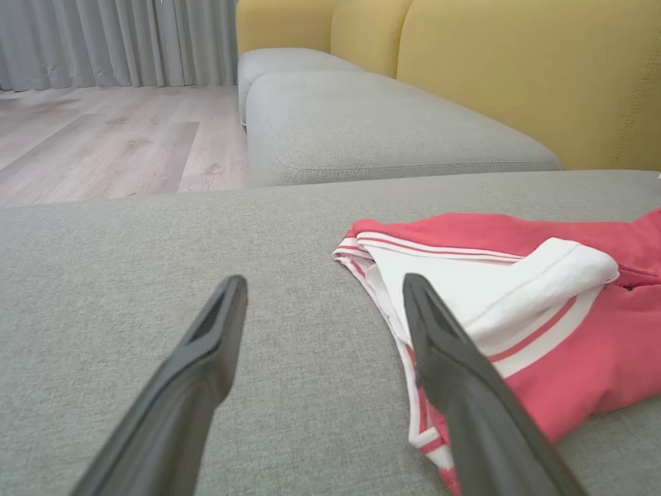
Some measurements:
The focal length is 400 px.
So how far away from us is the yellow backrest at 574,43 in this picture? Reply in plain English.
The scene depth at the yellow backrest at 574,43 is 73 cm.
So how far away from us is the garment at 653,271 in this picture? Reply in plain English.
The scene depth at the garment at 653,271 is 26 cm.
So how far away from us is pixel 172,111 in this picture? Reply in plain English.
The scene depth at pixel 172,111 is 241 cm.
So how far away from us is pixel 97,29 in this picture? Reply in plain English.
The scene depth at pixel 97,29 is 301 cm.
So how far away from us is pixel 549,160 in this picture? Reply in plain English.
The scene depth at pixel 549,160 is 71 cm.
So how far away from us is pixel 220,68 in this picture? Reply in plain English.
The scene depth at pixel 220,68 is 331 cm.
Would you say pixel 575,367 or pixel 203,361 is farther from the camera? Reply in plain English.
Between pixel 575,367 and pixel 203,361, the object deeper in the scene is pixel 575,367.
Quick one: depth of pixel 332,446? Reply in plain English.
From the lens, pixel 332,446 is about 17 cm away.
